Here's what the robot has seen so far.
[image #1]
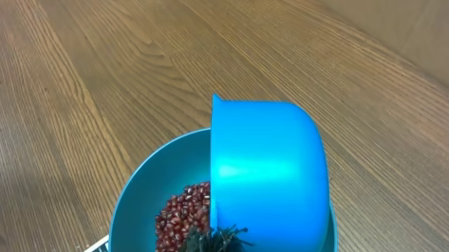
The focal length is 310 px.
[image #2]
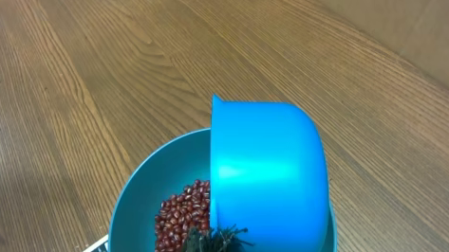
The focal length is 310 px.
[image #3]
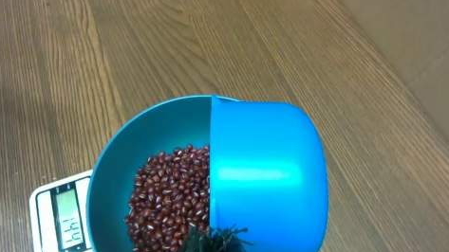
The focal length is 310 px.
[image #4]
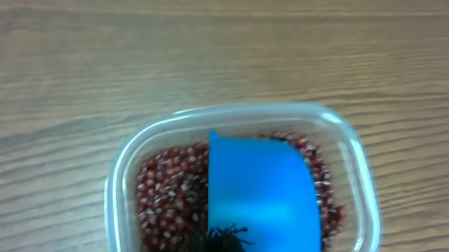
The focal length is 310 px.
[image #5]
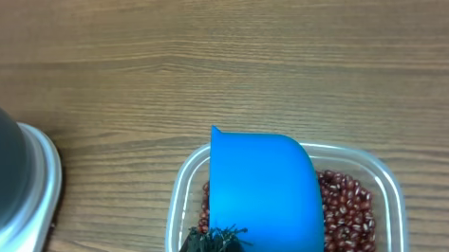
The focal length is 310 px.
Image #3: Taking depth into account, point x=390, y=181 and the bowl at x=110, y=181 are 30.7 cm apart.
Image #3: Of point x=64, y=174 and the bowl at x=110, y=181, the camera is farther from point x=64, y=174.
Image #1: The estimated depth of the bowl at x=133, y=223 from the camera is 25.5 cm.
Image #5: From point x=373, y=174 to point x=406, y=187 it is 7.5 cm.
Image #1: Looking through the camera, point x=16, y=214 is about 35.6 cm away.
